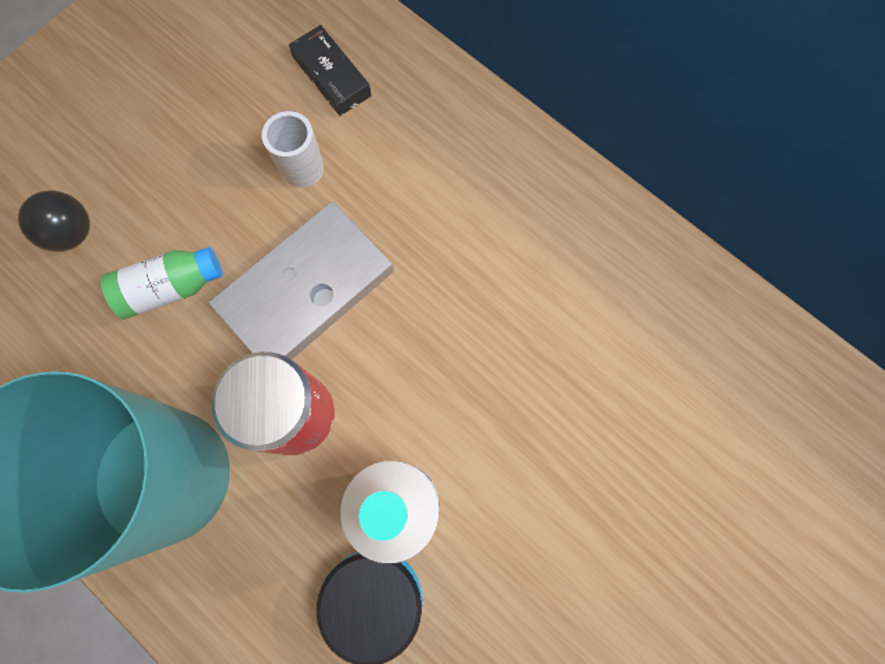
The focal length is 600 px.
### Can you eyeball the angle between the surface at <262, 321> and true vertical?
90 degrees.

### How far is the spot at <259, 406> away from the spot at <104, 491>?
206 mm.

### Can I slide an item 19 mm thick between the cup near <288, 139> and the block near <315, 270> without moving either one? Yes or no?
Yes.

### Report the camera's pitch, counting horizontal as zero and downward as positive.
77 degrees.

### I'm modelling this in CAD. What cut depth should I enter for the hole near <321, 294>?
17 mm.

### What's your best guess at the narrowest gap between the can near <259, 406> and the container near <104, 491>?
26 mm.

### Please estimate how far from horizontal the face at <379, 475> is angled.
56 degrees.

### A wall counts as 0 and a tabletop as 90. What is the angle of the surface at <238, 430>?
89 degrees.

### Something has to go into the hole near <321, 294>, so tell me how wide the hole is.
22 mm.

